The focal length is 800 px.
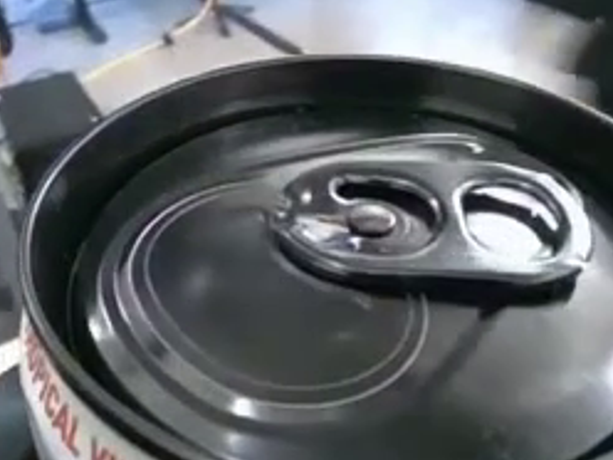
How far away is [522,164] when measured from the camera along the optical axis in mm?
72

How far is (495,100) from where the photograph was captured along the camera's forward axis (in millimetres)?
76

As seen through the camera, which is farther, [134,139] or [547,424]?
[134,139]

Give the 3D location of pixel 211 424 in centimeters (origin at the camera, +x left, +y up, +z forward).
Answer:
(0.6, -1.3, 5.3)

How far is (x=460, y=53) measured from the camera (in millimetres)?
3125

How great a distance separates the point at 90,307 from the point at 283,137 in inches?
1.11

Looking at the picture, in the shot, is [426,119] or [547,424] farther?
[426,119]

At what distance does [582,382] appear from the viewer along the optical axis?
5.7 centimetres

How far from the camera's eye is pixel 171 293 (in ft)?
0.204

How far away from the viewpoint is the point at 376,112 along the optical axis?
0.081 metres

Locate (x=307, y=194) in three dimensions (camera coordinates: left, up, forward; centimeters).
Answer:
(0.0, 0.3, 6.8)

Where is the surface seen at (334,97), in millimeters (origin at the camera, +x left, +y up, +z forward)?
(-3, 14, 84)

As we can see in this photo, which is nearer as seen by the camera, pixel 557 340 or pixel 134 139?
pixel 557 340

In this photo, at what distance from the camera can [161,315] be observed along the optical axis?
60mm

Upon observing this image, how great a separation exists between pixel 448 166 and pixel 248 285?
0.81 inches

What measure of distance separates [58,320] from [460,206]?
33 mm

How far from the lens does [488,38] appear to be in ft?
10.510

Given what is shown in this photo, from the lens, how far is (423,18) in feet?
11.382
